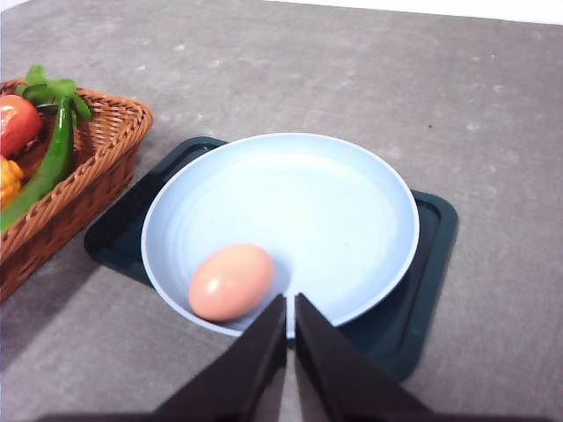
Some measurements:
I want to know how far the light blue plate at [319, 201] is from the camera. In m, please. 0.328
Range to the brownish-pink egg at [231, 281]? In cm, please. 24.0
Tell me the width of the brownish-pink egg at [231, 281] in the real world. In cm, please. 4.2
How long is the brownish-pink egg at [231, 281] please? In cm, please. 5.9
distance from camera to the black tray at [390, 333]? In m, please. 0.250
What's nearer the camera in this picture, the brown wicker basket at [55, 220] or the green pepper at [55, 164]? brown wicker basket
